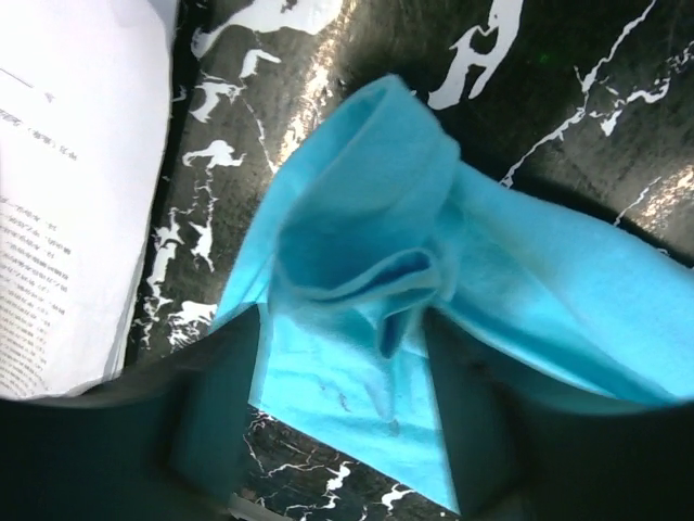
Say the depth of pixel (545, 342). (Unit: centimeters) The depth is 14.4cm.
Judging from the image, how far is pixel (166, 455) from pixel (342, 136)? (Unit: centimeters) Approximately 9.1cm.
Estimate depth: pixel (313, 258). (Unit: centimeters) It's roughly 12.1cm from the lens.
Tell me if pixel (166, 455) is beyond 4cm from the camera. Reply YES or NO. YES
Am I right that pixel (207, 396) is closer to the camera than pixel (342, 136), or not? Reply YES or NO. YES
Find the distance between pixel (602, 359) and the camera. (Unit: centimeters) 14.1cm, roughly.
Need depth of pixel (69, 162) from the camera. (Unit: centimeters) Maybe 15.4cm.
